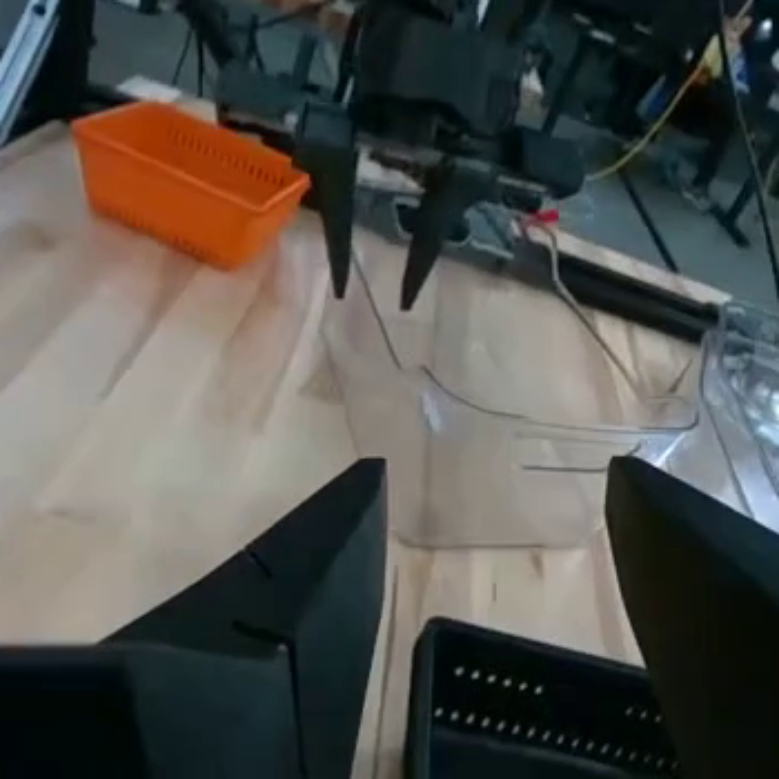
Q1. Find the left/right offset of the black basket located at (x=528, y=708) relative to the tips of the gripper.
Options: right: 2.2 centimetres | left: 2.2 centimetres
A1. right: 2.2 centimetres

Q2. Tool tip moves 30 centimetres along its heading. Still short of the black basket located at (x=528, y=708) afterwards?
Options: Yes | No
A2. No

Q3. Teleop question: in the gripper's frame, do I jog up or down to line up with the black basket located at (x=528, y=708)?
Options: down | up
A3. down

